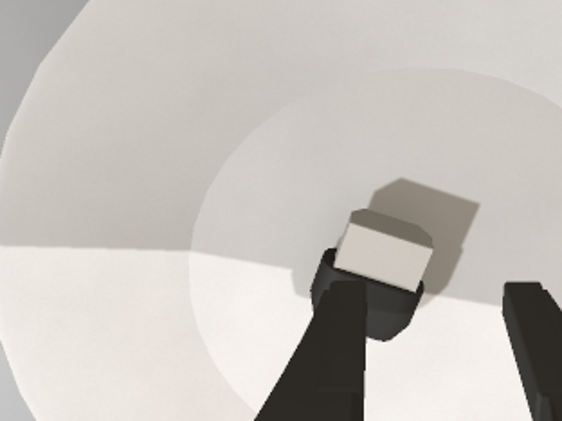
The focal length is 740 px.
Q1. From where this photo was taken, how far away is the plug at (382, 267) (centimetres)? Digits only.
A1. 20.0

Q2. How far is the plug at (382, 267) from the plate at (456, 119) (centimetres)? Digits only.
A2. 4.5

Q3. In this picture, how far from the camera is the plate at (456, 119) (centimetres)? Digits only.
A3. 19.3

